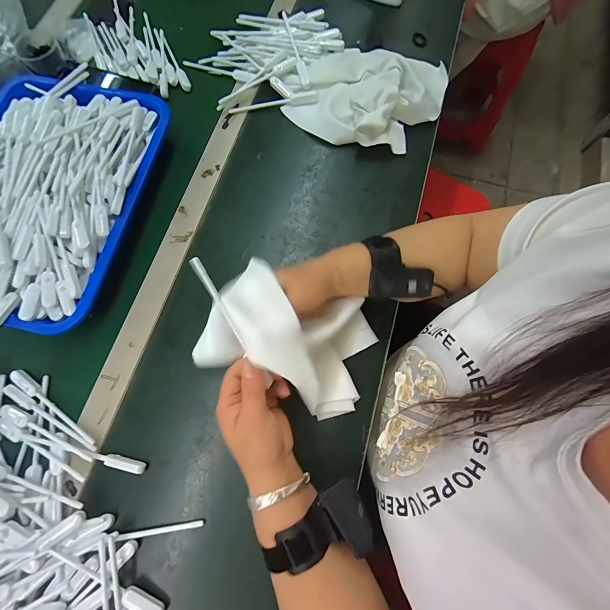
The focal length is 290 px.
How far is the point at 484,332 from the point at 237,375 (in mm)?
228

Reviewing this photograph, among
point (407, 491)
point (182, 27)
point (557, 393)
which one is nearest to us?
point (557, 393)

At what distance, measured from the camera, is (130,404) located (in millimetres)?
352

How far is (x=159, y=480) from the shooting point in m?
0.34

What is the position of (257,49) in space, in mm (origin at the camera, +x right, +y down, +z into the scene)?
(-78, -417, 482)

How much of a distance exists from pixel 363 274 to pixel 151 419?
0.984ft

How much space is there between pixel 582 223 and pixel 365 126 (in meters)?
0.31

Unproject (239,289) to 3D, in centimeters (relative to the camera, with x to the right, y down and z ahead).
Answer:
(-6.0, -1.4, 27.3)

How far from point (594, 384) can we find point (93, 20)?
88.5 centimetres

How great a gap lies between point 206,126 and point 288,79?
0.506ft

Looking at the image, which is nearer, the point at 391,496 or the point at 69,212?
the point at 391,496

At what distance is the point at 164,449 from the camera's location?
345 mm

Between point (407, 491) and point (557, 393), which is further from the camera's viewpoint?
point (407, 491)

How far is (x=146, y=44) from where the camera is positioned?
52.3 centimetres

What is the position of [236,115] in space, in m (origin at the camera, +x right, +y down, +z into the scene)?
(-0.110, -0.304, 0.473)

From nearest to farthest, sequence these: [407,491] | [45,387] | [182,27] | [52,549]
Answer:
[407,491], [52,549], [45,387], [182,27]

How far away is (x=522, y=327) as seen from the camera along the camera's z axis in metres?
0.22

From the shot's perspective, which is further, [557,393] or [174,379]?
[174,379]

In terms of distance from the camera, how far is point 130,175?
0.39 meters

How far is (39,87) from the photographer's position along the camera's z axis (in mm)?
451

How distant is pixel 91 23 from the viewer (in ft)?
1.74

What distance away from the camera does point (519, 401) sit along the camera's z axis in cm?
21.1

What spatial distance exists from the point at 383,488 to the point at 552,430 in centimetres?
15.3
